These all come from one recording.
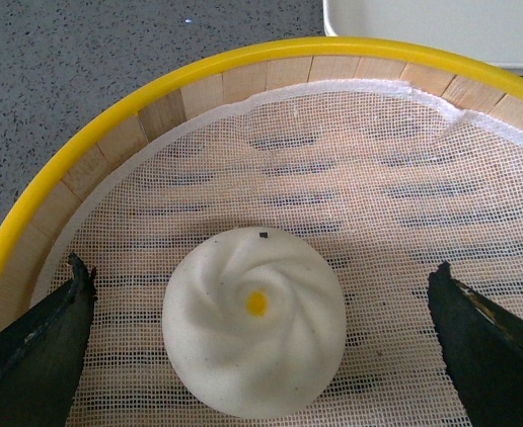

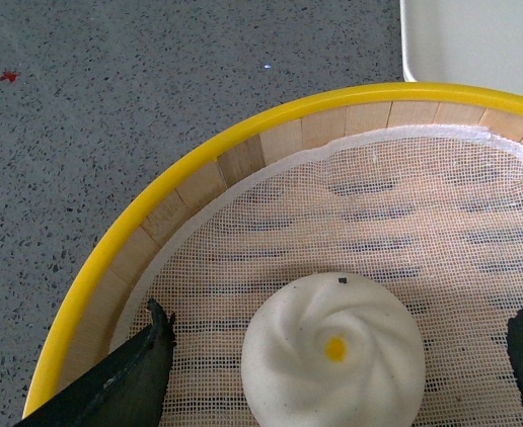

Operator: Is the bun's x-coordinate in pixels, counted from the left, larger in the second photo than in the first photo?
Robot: Yes.
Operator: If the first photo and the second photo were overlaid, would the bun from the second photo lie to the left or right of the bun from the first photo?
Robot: Right.
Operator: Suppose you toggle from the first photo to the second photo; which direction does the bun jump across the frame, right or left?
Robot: Right.
